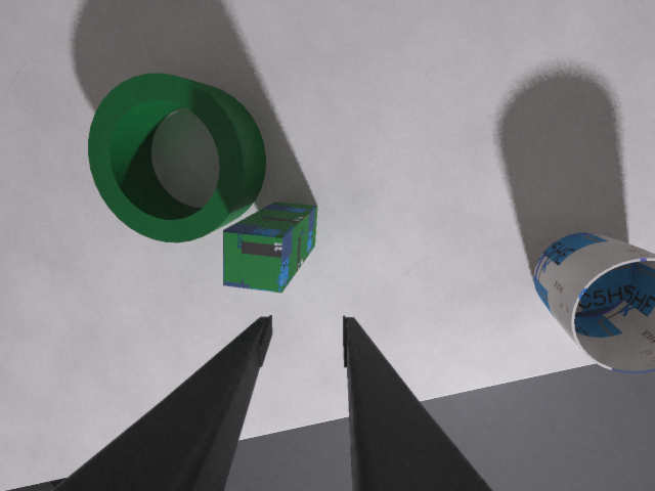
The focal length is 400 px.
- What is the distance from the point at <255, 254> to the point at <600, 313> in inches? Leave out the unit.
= 10
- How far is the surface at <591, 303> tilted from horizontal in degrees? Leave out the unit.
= 0
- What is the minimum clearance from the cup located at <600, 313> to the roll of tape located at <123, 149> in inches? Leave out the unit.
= 8
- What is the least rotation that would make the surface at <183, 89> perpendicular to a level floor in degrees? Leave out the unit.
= 90
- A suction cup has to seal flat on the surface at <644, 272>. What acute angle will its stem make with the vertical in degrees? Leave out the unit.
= 87
